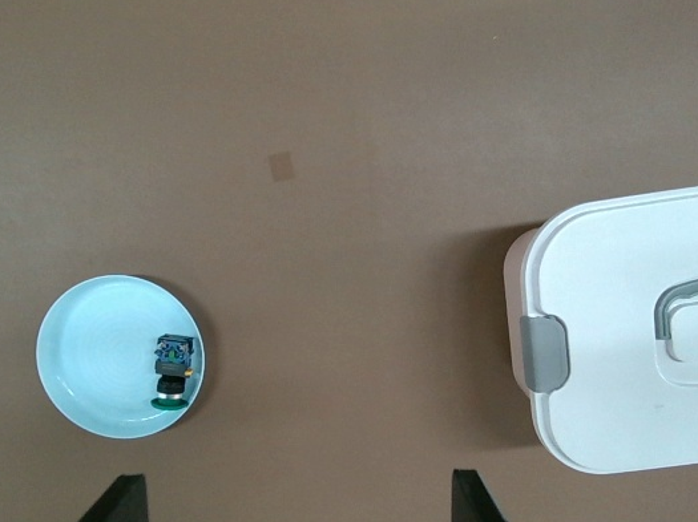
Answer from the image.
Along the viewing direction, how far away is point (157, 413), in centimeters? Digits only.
57.1

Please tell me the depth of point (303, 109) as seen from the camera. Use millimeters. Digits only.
558

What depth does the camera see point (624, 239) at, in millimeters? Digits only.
419

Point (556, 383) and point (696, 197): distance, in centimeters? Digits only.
18.5

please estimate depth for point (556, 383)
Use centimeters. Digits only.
42.7

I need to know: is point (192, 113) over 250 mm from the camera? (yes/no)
Yes.

